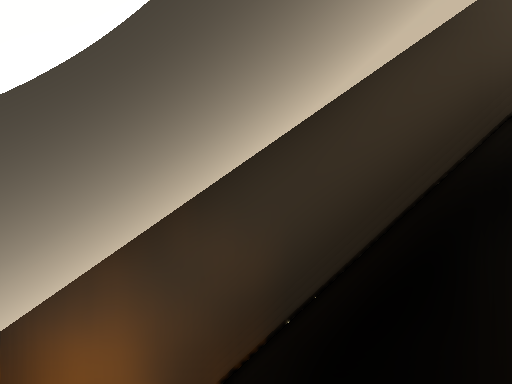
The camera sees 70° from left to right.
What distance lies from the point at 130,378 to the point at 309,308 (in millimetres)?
110

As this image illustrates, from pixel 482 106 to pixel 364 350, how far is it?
0.862ft

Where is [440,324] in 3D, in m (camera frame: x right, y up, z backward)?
(0.060, -0.043, -0.119)

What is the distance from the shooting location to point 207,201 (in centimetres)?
23.7

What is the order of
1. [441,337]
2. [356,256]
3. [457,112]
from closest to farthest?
[441,337], [356,256], [457,112]

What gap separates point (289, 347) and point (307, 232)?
0.256 feet

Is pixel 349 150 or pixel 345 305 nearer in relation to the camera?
pixel 345 305

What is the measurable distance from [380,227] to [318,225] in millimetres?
47

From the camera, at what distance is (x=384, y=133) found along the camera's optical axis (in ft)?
0.920

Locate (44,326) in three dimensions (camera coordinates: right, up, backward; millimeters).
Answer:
(-115, -73, -200)

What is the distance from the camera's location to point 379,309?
16.0 cm

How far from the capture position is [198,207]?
0.235m

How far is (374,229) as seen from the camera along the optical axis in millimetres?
258

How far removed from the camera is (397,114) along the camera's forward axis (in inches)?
11.32

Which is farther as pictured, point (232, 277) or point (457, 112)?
point (457, 112)

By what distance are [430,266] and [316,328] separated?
0.216 ft

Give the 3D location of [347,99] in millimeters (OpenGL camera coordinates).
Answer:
(70, 71, -281)

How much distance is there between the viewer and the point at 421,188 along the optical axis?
0.903 ft

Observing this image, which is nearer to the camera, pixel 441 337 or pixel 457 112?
pixel 441 337

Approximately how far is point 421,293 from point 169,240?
0.143 meters

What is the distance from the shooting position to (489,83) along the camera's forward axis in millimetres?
317

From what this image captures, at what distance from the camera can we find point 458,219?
0.622 ft

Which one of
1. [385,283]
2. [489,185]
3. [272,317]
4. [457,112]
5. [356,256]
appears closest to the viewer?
[385,283]
